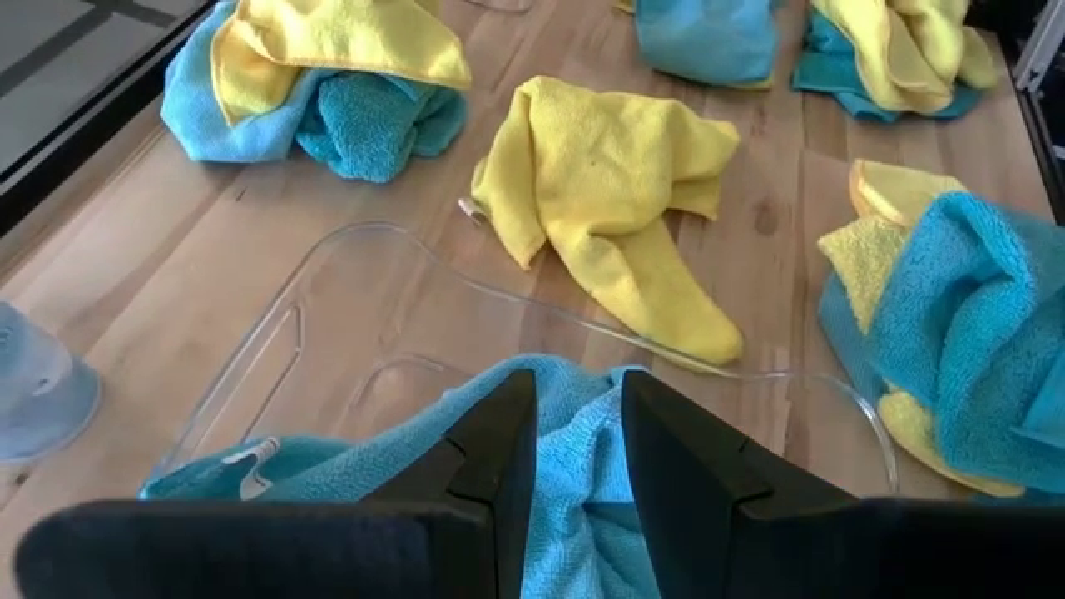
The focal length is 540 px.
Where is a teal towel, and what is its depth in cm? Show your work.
Position in the image: (967, 330)
Endpoints: (965, 193), (965, 471)
Apparent span = 471 - 193 = 278 px
True span ~ 16.2 cm
Distance = focal length * true span / apparent span = 540 * 16.2 / 278 = 31.5 cm
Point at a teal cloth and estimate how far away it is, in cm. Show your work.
Position in the image: (708, 39)
Endpoints: (639, 42), (776, 42)
Apparent span = 776 - 639 = 137 px
True span ~ 12.1 cm
Distance = focal length * true span / apparent span = 540 * 12.1 / 137 = 47.7 cm
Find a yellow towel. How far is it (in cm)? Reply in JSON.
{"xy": [604, 158], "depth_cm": 38.1}
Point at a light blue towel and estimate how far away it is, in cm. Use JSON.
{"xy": [586, 549], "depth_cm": 23.4}
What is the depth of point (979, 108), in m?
0.537
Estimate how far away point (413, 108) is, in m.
0.373
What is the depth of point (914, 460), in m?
0.331
